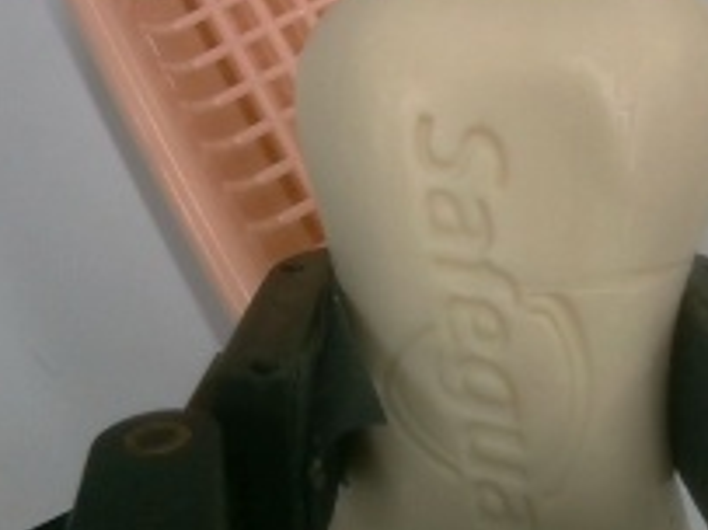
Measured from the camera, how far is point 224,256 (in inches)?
5.63

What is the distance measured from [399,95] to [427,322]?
0.02 meters

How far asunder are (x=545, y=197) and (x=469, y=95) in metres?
0.01

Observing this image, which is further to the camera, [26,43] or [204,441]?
[26,43]

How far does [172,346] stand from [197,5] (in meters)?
0.07

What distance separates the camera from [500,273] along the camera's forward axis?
0.08 meters

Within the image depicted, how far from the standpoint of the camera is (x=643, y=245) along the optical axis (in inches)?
3.09

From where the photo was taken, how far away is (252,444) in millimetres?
73

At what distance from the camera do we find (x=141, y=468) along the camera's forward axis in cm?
6.6

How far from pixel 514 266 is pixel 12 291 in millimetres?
134

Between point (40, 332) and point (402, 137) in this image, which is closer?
point (402, 137)

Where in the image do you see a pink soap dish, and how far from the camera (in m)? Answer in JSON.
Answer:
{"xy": [249, 29], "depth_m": 0.170}

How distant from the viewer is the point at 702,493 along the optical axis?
0.263ft

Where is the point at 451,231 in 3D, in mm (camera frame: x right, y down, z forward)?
(10, -3, 79)

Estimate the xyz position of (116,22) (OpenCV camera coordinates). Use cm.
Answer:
(-4.5, -4.7, 15.0)

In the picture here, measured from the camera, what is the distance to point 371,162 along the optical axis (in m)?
0.08

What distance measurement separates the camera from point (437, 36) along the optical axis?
0.08 meters
